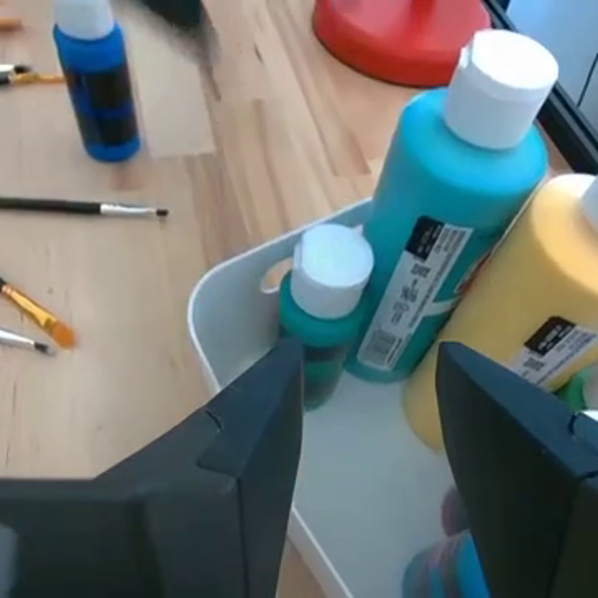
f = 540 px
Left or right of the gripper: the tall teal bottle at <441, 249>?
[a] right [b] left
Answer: [a] right
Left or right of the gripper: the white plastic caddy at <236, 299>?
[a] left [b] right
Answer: [a] left
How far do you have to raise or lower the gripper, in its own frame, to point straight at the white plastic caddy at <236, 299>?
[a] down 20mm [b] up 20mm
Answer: [a] down 20mm
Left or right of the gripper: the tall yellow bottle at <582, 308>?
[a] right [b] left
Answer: [a] right
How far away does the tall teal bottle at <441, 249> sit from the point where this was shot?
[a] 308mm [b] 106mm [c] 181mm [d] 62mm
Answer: [c] 181mm
